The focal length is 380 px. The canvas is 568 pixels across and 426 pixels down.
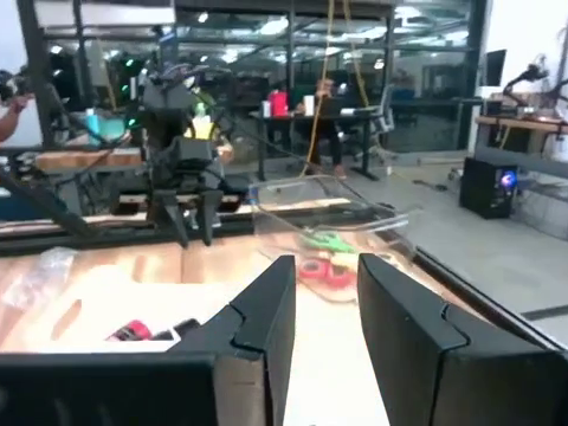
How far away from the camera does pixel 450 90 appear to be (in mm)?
4758

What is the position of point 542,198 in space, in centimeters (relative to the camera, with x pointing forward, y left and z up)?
(321.2, -221.6, 12.7)

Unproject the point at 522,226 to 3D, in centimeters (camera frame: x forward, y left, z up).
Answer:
(301.5, -191.1, -10.9)

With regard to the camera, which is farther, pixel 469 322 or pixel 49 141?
pixel 49 141

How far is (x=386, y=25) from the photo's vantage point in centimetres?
450.1

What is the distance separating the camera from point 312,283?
53.9cm

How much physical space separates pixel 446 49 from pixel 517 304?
3.707m

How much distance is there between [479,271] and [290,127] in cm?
245.1

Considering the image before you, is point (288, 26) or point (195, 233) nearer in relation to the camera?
point (195, 233)

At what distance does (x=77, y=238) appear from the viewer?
0.663 m

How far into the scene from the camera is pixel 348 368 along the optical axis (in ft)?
1.258

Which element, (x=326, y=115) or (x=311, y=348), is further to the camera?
(x=326, y=115)

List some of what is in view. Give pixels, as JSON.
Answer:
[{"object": "clear bin", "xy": [387, 231]}]

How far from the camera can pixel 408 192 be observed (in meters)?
3.974

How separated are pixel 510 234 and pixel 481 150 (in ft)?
3.130

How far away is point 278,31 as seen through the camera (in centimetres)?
442.5

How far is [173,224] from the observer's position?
51.1cm

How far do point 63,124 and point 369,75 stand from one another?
375.5 cm
